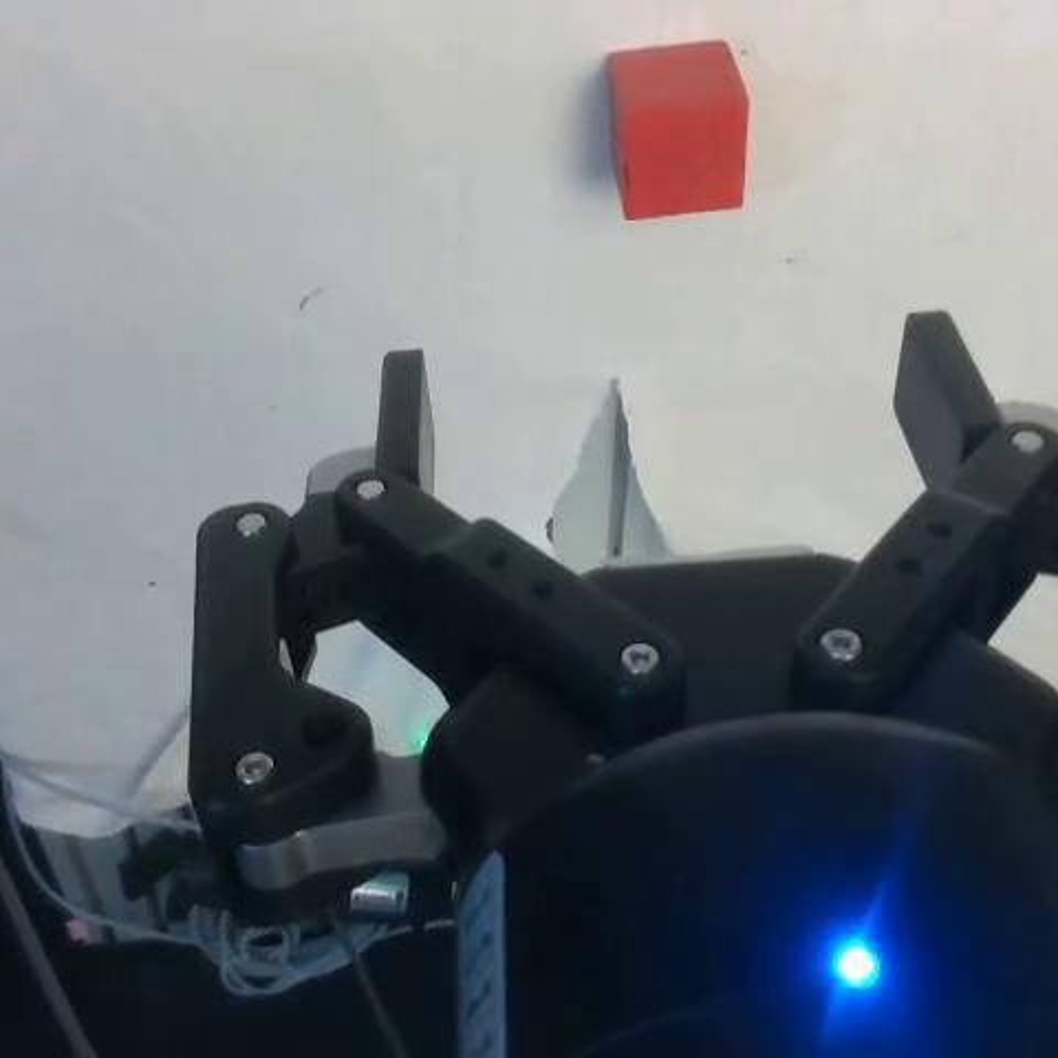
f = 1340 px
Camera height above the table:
54 centimetres.
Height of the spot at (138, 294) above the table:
0 centimetres.
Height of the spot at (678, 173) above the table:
5 centimetres.
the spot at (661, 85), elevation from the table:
4 centimetres.
